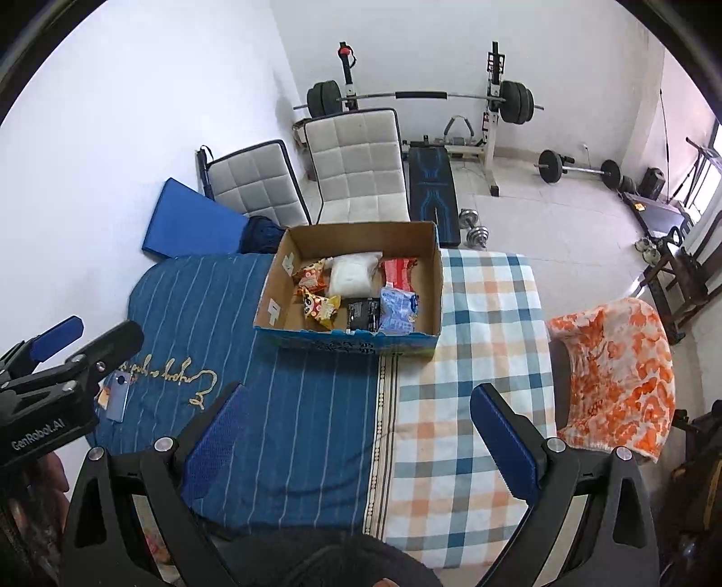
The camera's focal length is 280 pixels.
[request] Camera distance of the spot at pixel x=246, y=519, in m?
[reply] It's roughly 0.380 m from the lens.
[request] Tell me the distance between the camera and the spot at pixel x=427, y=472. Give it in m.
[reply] Around 0.405 m.
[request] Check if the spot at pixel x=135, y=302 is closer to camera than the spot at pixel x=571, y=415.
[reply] no
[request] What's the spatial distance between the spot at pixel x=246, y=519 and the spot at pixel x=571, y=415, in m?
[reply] Looks like 0.790 m.
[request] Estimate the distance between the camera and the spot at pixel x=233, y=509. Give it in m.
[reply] The camera is 0.391 m from the spot at pixel x=233, y=509.
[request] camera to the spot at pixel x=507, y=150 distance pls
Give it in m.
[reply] I'd estimate 1.791 m.
